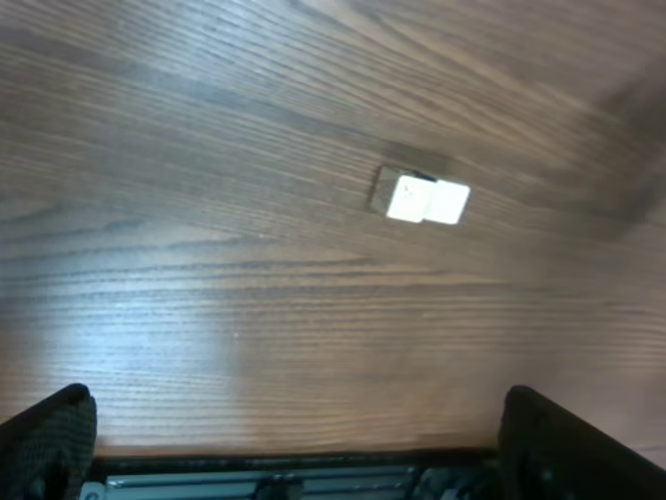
Q: Under 25 centimeters from the camera, the point at (601, 225)? (yes/no)
A: No
Q: Give me the depth of the point at (161, 375). (Unit: cm) Just the number.
A: 33.4
Q: Which is further off, the point at (641, 367) or the point at (285, 215)?
A: point at (641, 367)
Q: Check whether the point at (118, 302) lies at a greater depth than the point at (386, 422). (yes/no)
A: No
Q: Say the depth of the point at (483, 157). (Unit: cm) Just the number.
A: 36.9
